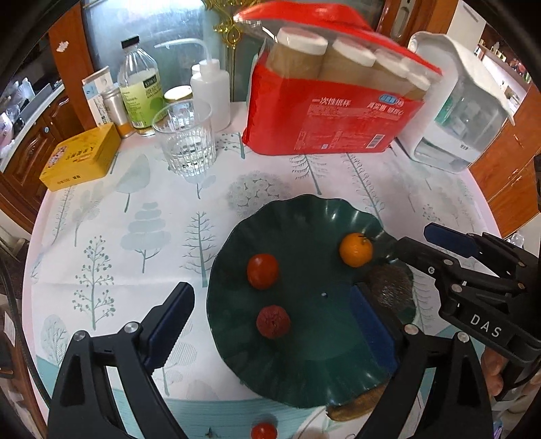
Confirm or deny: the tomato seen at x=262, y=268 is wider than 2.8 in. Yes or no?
No
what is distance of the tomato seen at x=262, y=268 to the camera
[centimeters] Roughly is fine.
20 cm
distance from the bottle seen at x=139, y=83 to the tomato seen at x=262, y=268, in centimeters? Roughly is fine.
33 cm
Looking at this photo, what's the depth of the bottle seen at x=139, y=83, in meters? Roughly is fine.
0.22 m
